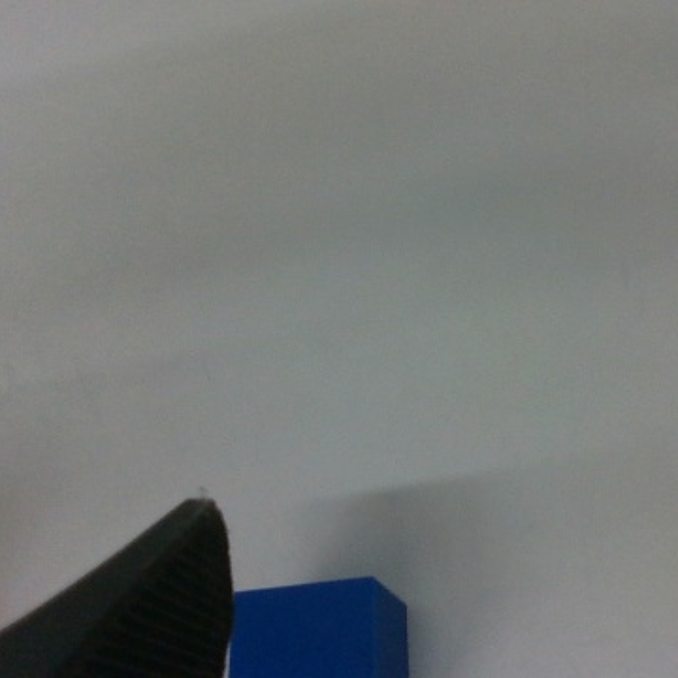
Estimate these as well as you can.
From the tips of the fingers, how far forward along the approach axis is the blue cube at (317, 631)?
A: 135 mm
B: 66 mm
A

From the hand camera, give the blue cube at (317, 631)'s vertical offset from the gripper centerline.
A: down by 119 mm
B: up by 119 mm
A

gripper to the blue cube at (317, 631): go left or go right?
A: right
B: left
B

